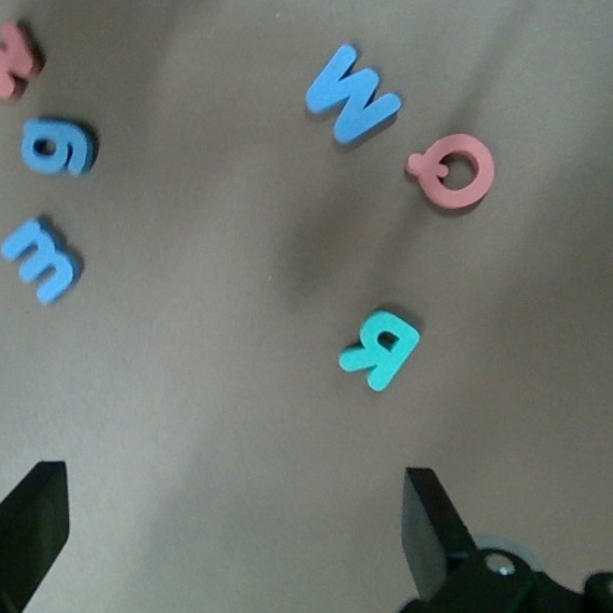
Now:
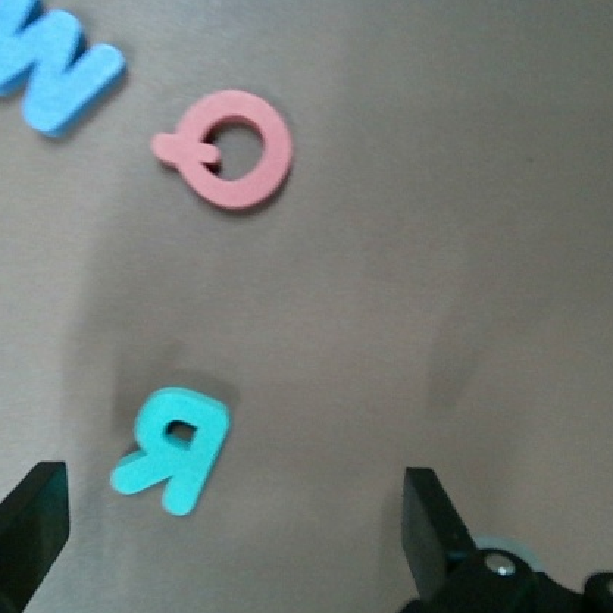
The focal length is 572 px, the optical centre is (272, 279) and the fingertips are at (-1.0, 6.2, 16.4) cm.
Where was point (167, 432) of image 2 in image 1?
[379, 338]
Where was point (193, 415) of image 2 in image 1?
[397, 330]
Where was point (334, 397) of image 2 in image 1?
[485, 339]
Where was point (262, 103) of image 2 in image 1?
[482, 146]
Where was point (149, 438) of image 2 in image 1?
[367, 339]
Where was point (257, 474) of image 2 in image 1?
[428, 377]
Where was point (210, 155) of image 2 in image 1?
[442, 171]
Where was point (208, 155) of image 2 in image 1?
[440, 171]
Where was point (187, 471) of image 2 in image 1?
[387, 364]
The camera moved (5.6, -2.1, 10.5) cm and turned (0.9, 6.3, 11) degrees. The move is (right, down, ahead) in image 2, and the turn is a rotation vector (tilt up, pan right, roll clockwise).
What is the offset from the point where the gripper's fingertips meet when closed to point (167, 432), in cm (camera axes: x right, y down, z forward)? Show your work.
Match in image 1: (379, 338)
Lens distortion: small
With the camera's turn undone = (379, 338) rotated by (-0.9, -6.3, -11) degrees = (325, 331)
Parallax in x = 325 - 167 = 158 px
Pixels from centre = 325 - 272 = 53 px
Depth = (focal length * move right - pixels from centre * move ahead) / parallax = (572 * 5.6 - 53 * 10.5) / 158 = (3203.2 - 556.5) / 158 = 2646.7 / 158 = 16.8 cm
Right of the camera = (x - centre x) * depth / focal length = (167 - 272) * 16.8 / 572 = -3.1 cm
Down from the camera = (y - centre y) * depth / focal length = (432 - 279) * 16.8 / 572 = 4.5 cm
From the fingertips = (right, down, depth) - fingertips = (-3.1, 4.5, 16.8) - (-1.0, 6.2, 16.4) = (-2.1, -1.7, 0.4) cm
Is that point where the fingertips would close? maybe
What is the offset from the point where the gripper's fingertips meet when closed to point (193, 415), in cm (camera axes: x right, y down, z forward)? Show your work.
Match in image 1: (397, 330)
Lens distortion: small
With the camera's turn undone = (397, 330) rotated by (-0.9, -6.3, -11) degrees = (341, 320)
Parallax in x = 341 - 193 = 148 px
Pixels from centre = 341 - 272 = 69 px
Depth = (focal length * move right - pixels from centre * move ahead) / parallax = (572 * 5.6 - 69 * 10.5) / 148 = (3203.2 - 724.5) / 148 = 2478.7 / 148 = 16.7 cm
Right of the camera = (x - centre x) * depth / focal length = (193 - 272) * 16.7 / 572 = -2.3 cm
Down from the camera = (y - centre y) * depth / focal length = (415 - 279) * 16.7 / 572 = 4.0 cm
From the fingertips = (right, down, depth) - fingertips = (-2.3, 4.0, 16.7) - (-1.0, 6.2, 16.4) = (-1.3, -2.2, 0.3) cm
Is that point where the fingertips would close? no
